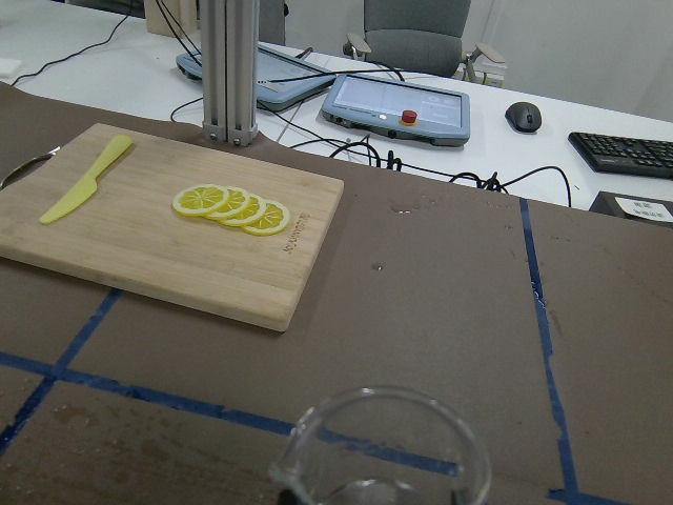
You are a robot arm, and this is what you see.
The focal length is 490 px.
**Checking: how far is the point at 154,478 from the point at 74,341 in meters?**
0.140 m

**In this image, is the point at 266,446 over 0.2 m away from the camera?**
yes

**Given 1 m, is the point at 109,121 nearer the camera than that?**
yes

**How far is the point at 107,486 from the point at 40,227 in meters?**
0.266 m

